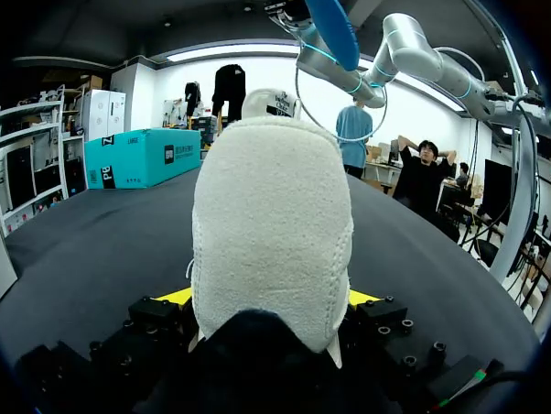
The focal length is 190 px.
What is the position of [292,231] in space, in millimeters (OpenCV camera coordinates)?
(5, 7, 56)

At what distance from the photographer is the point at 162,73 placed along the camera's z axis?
2.74 meters

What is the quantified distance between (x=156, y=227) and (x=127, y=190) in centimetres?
27.4

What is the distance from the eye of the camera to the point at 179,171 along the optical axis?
59.4 cm

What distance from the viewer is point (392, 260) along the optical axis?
201 mm

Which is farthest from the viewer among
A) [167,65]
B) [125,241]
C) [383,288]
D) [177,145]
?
[167,65]

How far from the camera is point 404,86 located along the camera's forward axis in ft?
8.62

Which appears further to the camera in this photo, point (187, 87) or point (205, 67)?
point (205, 67)

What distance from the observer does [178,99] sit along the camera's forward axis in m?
2.90

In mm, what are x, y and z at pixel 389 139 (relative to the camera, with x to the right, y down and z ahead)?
(2105, -1258, 2975)

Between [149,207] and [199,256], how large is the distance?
0.32 m

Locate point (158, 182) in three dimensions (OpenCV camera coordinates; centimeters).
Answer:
(-32.5, -7.1, 46.8)

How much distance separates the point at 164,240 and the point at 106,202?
0.855ft

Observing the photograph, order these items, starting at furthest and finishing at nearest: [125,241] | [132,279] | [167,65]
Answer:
[167,65] > [125,241] > [132,279]

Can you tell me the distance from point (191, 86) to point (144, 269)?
290.8 centimetres

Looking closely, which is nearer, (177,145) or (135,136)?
(135,136)

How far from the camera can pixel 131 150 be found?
1.244 feet

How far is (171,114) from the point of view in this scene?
2983 millimetres

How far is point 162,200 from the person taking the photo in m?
0.34

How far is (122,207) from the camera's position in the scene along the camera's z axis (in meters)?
0.29

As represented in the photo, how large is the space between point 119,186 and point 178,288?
0.46m

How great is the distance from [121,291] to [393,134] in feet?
12.90

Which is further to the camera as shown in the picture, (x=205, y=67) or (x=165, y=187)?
(x=205, y=67)
